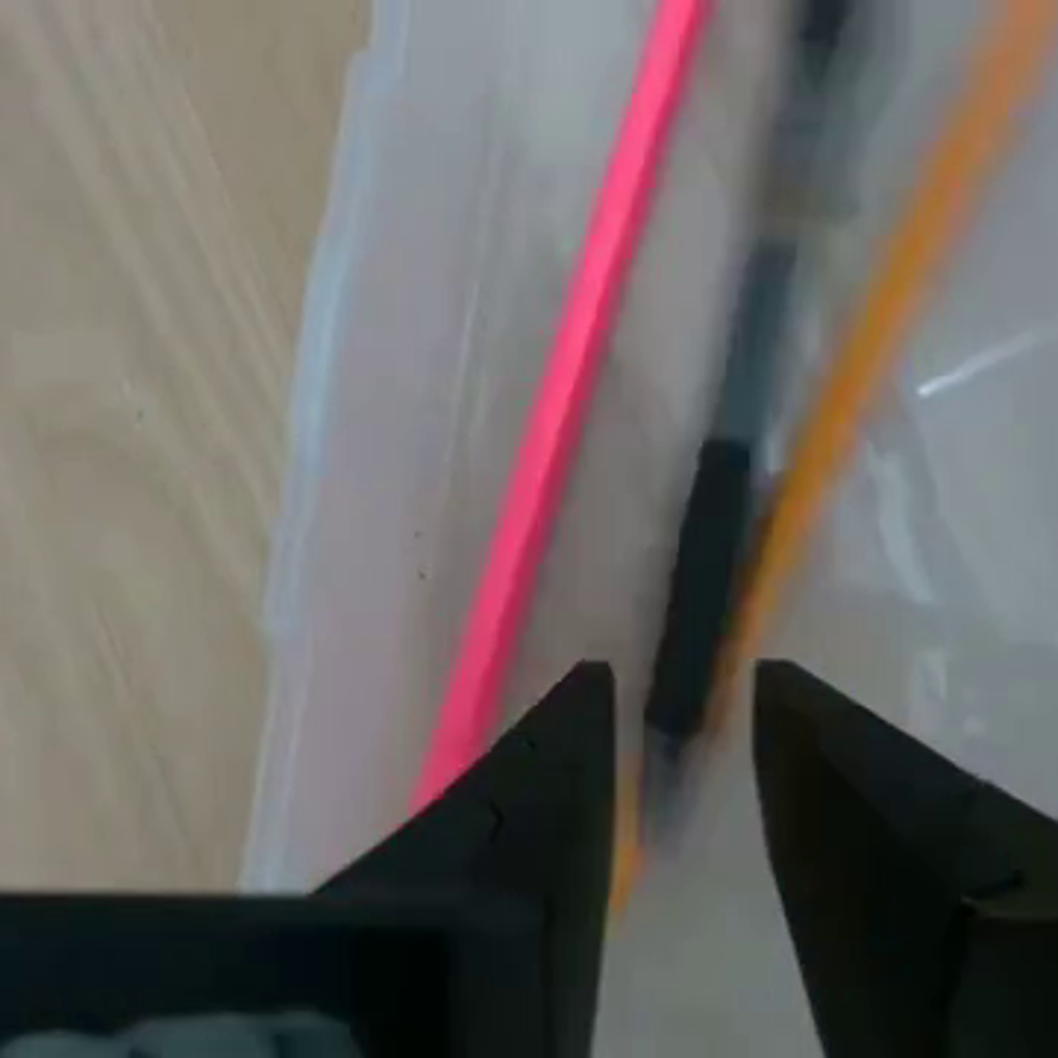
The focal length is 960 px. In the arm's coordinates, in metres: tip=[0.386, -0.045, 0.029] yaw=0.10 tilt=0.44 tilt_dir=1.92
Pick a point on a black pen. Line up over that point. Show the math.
Black pen: at (709, 530)
Where the gripper would land: (685, 674)
Gap right in the picture ~ 0.004 m
Gap up in the picture ~ 0.022 m
Picture right, in the arm's axes = (cos(yaw), sin(yaw)) = (cos(0.10), sin(0.10)) = (0.995, 0.100)
Picture up, in the arm's axes = (-sin(yaw), cos(yaw)) = (-0.100, 0.995)
Move = gap right * picture right + gap up * picture up = 0.004 * (0.995, 0.100) + 0.022 * (-0.100, 0.995) = (0.002, 0.022) m
New position = tip + move = (0.386, -0.045) + (0.002, 0.022) = (0.388, -0.023) m
Distance to move = sqrt(0.002**2 + 0.022**2) = 0.022 m
Lined up before the move (within 0.02 m)? 0.022 >= 0.02, so no
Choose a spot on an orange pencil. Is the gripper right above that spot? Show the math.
Orange pencil: at (894, 295)
Where the gripper would land: (685, 674)
Gap right in the picture ~ 0.032 m
Gap up in the picture ~ 0.057 m
Picture right, in the arm's axes = (cos(yaw), sin(yaw)) = (cos(0.10), sin(0.10)) = (0.995, 0.100)
Picture up, in the arm's axes = (-sin(yaw), cos(yaw)) = (-0.100, 0.995)
Move = gap right * picture right + gap up * picture up = 0.032 * (0.995, 0.100) + 0.057 * (-0.100, 0.995) = (0.026, 0.060) m
New position = tip + move = (0.386, -0.045) + (0.026, 0.060) = (0.412, 0.015) m
Distance to move = sqrt(0.026**2 + 0.060**2) = 0.065 m
Lined up (within 0.02 m)? 0.065 >= 0.02, so no
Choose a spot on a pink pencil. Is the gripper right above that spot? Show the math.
Pink pencil: at (562, 412)
Where the gripper would land: (685, 674)
Gap right in the picture ~ -0.018 m
Gap up in the picture ~ 0.040 m
Picture right, in the arm's axes = (cos(yaw), sin(yaw)) = (cos(0.10), sin(0.10)) = (0.995, 0.100)
Picture up, in the arm's axes = (-sin(yaw), cos(yaw)) = (-0.100, 0.995)
Move = gap right * picture right + gap up * picture up = -0.018 * (0.995, 0.100) + 0.040 * (-0.100, 0.995) = (-0.022, 0.038) m
New position = tip + move = (0.386, -0.045) + (-0.022, 0.038) = (0.364, -0.007) m
Distance to move = sqrt((-0.022)**2 + 0.038**2) = 0.044 m
Lined up (within 0.02 m)? 0.044 >= 0.02, so no
